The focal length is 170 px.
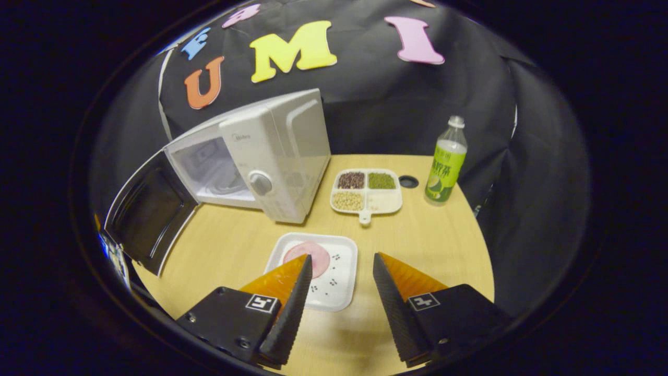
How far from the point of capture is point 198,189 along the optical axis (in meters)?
0.400

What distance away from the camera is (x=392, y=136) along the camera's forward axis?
0.560 metres

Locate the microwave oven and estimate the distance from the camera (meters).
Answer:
(271, 152), 0.212 meters

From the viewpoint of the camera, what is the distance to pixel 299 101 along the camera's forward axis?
27.4cm

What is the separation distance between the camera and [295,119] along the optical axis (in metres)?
0.266

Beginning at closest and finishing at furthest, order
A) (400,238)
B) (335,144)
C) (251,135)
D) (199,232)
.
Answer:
1. (251,135)
2. (400,238)
3. (199,232)
4. (335,144)

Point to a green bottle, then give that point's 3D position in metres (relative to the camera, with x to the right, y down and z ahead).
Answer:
(445,161), at (0.201, -0.063, 0.256)

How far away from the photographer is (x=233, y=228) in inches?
13.50

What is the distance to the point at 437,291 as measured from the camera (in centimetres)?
6.9

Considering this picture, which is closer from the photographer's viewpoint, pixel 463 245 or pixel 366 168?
pixel 463 245

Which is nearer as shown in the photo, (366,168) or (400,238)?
(400,238)

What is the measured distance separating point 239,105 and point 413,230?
783 mm

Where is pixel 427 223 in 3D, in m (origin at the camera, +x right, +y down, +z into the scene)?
(0.179, 0.072, 0.291)

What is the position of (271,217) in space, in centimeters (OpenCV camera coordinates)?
(-13.6, 6.0, 32.4)

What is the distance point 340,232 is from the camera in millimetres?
307

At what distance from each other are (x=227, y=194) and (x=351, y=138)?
18.58 inches

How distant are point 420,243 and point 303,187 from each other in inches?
9.93

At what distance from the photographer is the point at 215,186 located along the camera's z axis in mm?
392

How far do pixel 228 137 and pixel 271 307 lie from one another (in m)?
0.233
